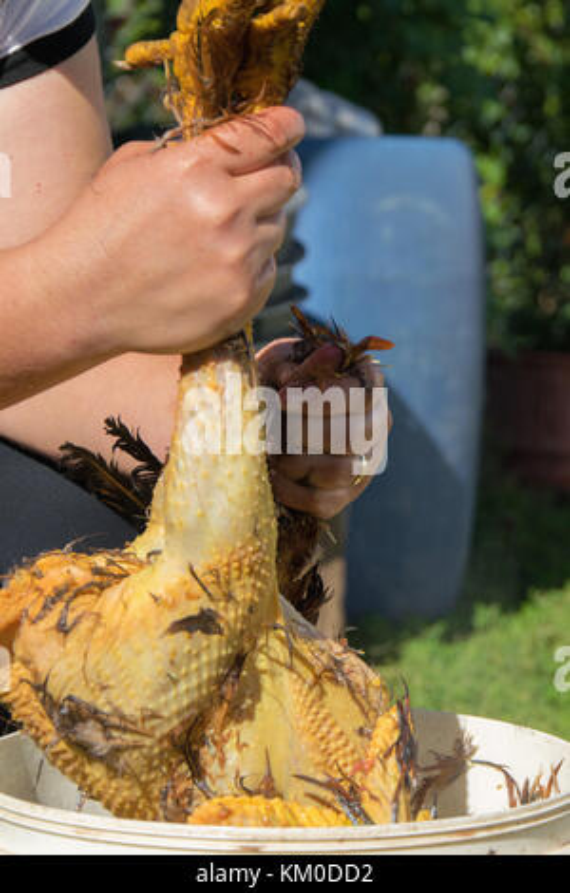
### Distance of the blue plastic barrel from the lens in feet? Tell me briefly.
The z-distance from the camera to the blue plastic barrel is 9.9 ft.

